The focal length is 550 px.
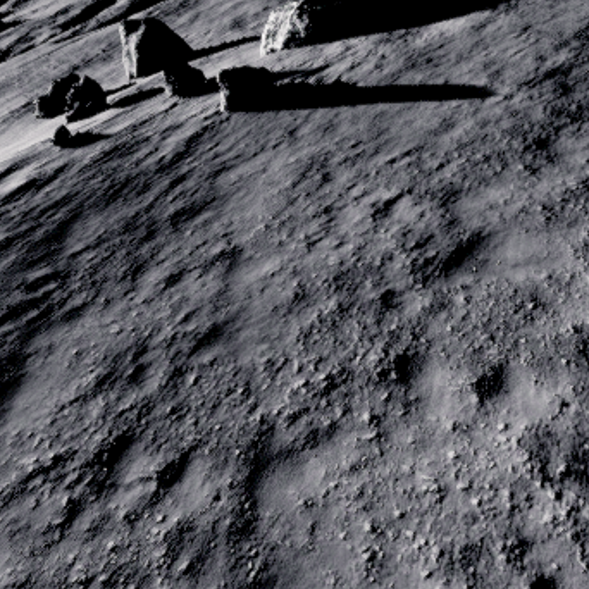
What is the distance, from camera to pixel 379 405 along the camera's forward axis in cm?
751

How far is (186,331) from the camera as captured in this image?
9403 mm

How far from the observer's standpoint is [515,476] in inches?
256

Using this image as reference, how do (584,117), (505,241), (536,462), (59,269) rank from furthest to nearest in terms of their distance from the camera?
(59,269) > (584,117) > (505,241) > (536,462)

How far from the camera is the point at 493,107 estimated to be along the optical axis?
12319 mm

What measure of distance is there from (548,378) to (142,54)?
39.3 meters

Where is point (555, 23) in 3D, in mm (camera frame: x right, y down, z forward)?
(6999, -7382, 15001)

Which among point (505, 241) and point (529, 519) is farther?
point (505, 241)

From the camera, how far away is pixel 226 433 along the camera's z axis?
7.75 m

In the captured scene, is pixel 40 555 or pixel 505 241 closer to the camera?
pixel 40 555

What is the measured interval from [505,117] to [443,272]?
4958 millimetres

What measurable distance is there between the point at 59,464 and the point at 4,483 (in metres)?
0.86

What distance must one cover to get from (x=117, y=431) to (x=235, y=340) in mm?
2201

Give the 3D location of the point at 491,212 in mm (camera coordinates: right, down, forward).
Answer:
(3241, -1438, 9697)

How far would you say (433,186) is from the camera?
1068cm

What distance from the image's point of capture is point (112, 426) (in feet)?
27.2

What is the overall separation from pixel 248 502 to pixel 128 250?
6667mm

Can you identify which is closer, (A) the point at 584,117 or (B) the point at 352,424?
(B) the point at 352,424

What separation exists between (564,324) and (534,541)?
2.83 m

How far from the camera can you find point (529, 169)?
1031cm

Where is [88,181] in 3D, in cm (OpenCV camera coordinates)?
(-611, -332, 1539)

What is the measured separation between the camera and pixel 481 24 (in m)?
16.5

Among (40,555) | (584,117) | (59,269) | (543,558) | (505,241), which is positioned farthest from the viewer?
(59,269)
